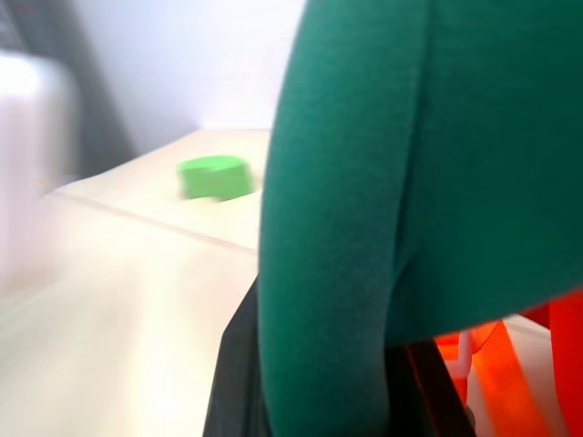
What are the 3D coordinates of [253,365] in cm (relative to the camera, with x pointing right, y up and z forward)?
(-0.6, -2.5, 6.0)

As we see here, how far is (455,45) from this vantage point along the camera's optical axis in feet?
0.157

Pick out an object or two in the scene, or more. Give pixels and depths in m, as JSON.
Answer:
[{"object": "backpack", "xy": [365, 183], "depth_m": 0.051}]

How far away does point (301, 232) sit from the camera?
53 millimetres

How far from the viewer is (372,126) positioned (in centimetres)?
4.9

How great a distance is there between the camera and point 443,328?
66 millimetres

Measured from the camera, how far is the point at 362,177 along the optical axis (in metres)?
0.051

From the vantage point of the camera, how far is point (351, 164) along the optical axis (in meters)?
0.050

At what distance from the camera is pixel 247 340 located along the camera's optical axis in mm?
65

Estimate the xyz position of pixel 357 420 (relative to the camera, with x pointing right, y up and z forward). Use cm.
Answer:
(1.2, -3.3, 5.9)

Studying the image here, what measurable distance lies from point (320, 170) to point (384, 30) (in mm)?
20

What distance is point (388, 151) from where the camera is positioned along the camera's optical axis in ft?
0.166
